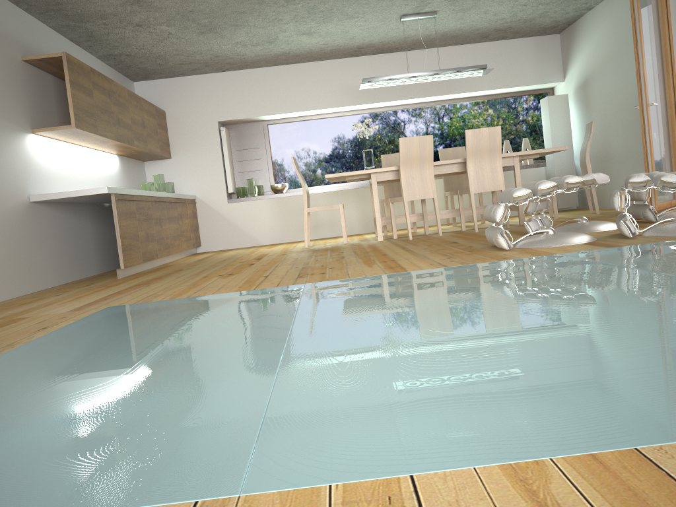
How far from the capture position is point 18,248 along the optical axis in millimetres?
4623

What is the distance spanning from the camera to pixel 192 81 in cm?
810

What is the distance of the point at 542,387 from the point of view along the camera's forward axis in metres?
1.16

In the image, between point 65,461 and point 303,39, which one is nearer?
point 65,461

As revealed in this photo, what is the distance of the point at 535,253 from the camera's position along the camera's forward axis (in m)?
3.46

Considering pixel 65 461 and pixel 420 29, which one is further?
pixel 420 29

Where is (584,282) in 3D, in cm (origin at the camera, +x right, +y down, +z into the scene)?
(96, 18, 227)

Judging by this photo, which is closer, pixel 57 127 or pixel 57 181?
pixel 57 127

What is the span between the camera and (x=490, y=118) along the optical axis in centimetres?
862

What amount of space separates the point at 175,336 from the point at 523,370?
52.4 inches

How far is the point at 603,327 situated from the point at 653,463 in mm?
805

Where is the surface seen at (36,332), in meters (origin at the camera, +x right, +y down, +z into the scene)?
(-1.36, 0.43, 2.64)

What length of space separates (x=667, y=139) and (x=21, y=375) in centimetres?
599

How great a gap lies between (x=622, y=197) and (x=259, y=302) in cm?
235

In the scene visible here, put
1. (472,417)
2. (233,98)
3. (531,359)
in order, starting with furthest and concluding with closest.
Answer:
(233,98) → (531,359) → (472,417)

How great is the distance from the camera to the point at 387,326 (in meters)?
1.90

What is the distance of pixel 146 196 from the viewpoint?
5979 millimetres

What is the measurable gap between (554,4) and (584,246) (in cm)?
441

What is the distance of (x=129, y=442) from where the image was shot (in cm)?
112

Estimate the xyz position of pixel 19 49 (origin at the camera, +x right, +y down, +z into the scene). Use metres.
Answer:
(-2.73, -1.59, 5.01)

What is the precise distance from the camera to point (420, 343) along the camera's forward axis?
5.32 feet

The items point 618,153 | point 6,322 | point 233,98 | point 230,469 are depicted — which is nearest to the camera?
point 230,469

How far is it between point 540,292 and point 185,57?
20.2 ft
